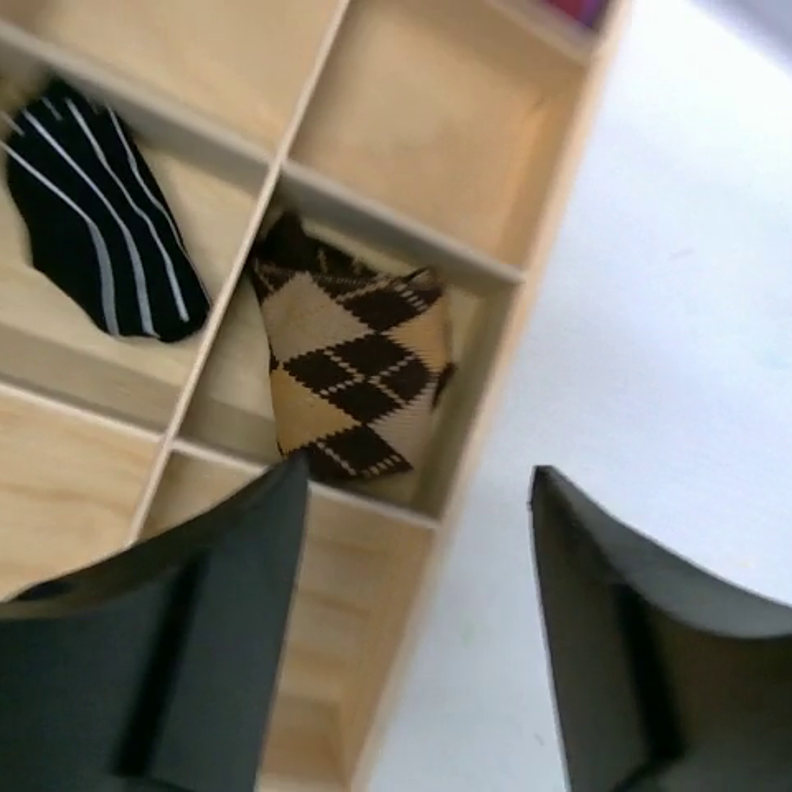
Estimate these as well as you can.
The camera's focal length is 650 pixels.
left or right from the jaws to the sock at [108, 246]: Left.
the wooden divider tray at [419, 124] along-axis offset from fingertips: 213 millimeters.
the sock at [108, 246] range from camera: 229 millimeters.
